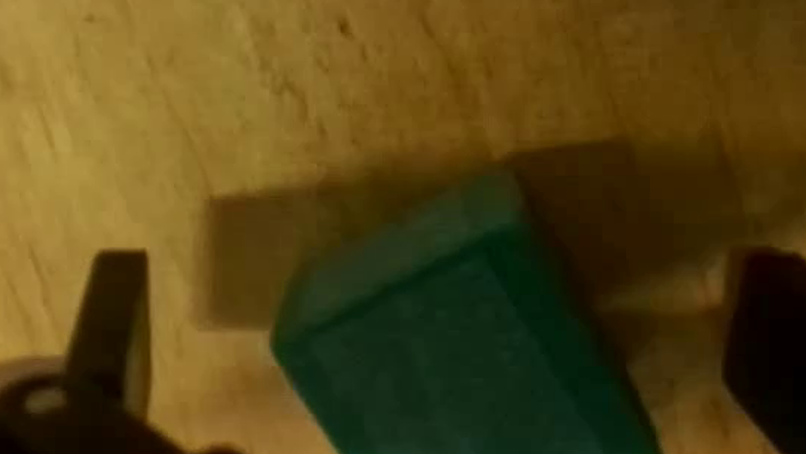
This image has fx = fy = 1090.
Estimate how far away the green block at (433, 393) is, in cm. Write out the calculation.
Real size ≈ 3.7 cm
Endpoints: (336, 448), (582, 309)
Size in pixels = sqrt((582 - 336)^2 + (448 - 309)^2) = 283 px
Depth = focal length * real size / size in pixels = 1090 * 3.7 / 283 = 14.3 cm
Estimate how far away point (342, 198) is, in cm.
16.5
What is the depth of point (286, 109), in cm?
16.2
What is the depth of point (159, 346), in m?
0.176
